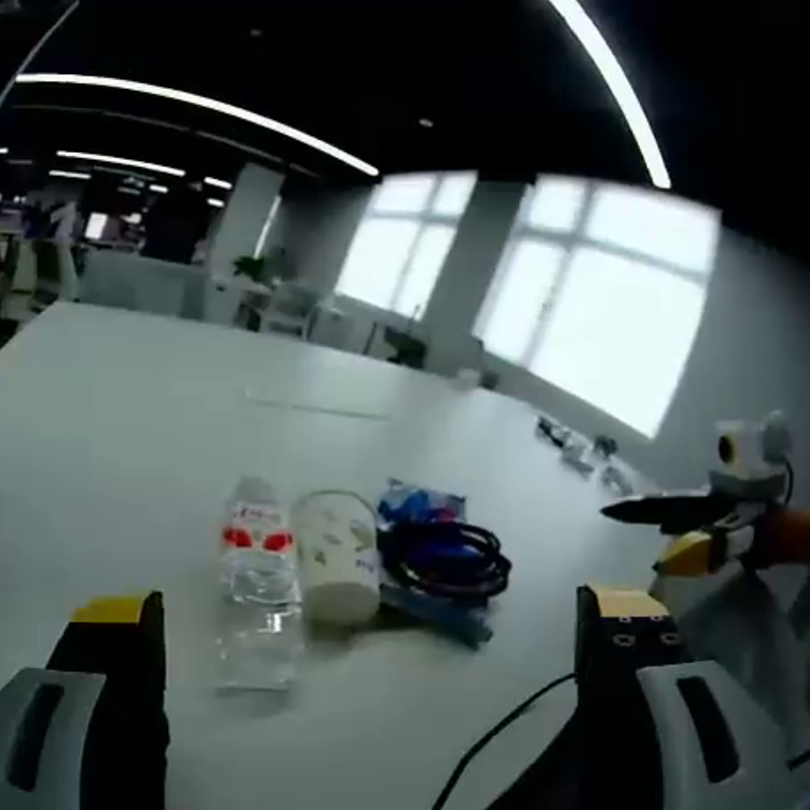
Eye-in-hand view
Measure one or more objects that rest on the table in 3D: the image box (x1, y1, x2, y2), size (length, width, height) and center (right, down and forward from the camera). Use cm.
- clear plastic water bottle: [218, 477, 303, 689], [15.8, 4.2, 5.5], [-9.8, 10.2, 21.0] cm

